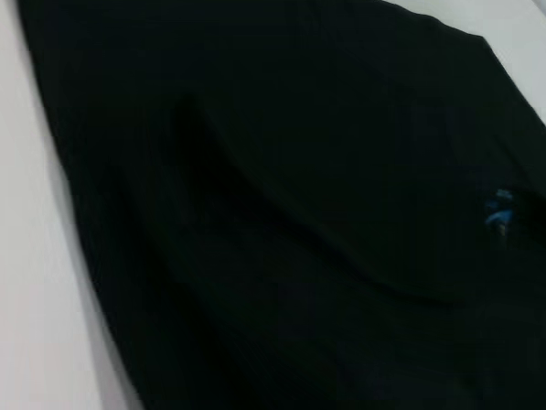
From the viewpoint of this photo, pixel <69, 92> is 24.6 cm away.
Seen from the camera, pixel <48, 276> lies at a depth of 19.1 cm.
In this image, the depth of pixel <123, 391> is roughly 18.1 cm.
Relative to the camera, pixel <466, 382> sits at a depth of 27.2 cm.
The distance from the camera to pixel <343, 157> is 33.7 cm.
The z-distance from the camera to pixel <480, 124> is 48.5 cm.
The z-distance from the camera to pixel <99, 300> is 19.6 cm.
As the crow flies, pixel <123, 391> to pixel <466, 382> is 17.1 cm.
